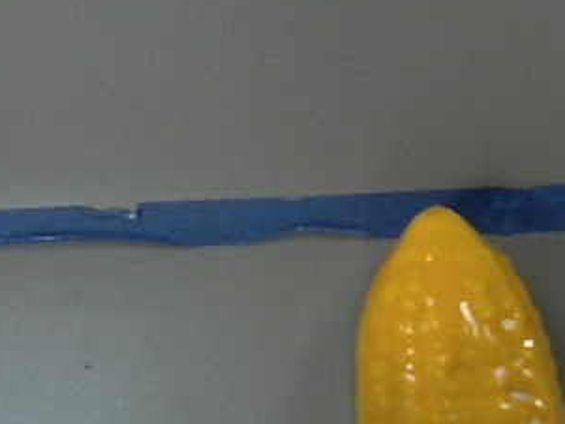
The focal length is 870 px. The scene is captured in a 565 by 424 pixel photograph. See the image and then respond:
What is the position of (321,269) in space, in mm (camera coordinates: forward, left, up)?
(185, -8, -12)

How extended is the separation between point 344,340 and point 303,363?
10 mm

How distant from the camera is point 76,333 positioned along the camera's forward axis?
0.193m

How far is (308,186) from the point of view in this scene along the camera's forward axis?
185mm

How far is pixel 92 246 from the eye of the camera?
0.192 m

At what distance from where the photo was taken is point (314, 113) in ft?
0.608

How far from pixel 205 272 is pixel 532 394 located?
0.075 metres

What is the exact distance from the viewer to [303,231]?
0.185 metres

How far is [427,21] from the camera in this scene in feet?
0.596

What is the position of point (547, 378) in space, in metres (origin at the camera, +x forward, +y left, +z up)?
(0.150, -0.047, -0.030)

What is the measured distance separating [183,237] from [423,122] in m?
0.057

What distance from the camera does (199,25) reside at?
0.619 feet

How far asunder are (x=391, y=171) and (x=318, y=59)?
0.092 feet

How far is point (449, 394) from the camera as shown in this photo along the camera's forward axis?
5.85 inches

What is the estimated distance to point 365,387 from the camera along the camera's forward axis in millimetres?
160

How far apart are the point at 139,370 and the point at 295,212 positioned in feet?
0.158

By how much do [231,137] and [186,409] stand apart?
5.9 cm

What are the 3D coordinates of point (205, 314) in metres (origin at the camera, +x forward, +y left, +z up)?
(0.189, 0.016, -0.022)
